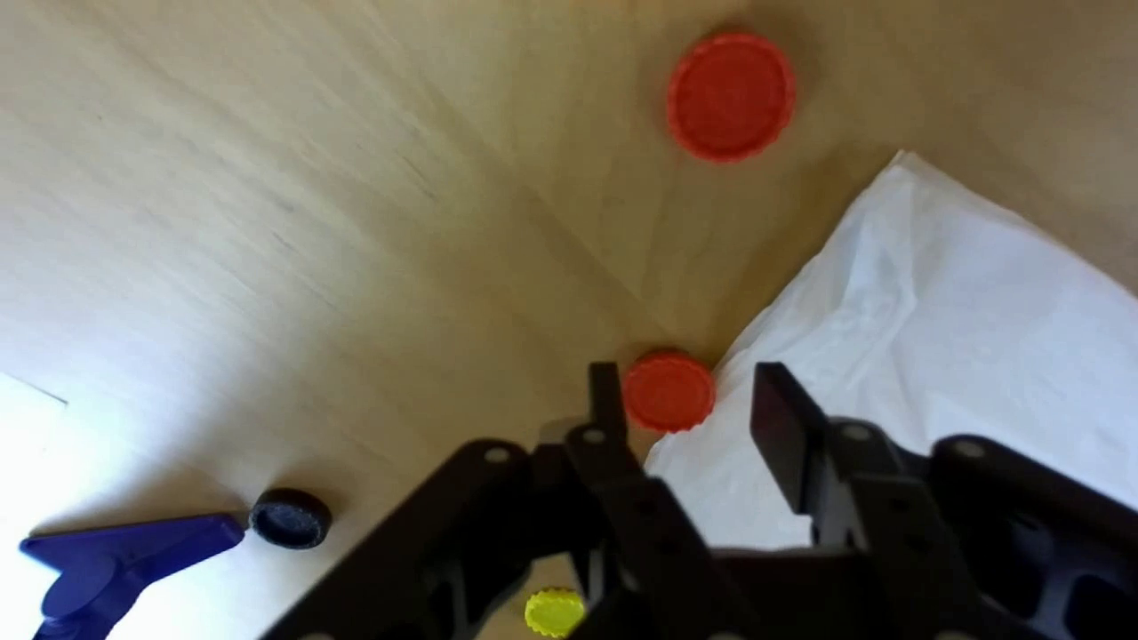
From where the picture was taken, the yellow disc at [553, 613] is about 30.7 centimetres away.
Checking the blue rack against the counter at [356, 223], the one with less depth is the counter.
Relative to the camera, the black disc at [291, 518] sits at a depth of 26.9 centimetres.
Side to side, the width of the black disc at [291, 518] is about 3.1 centimetres.
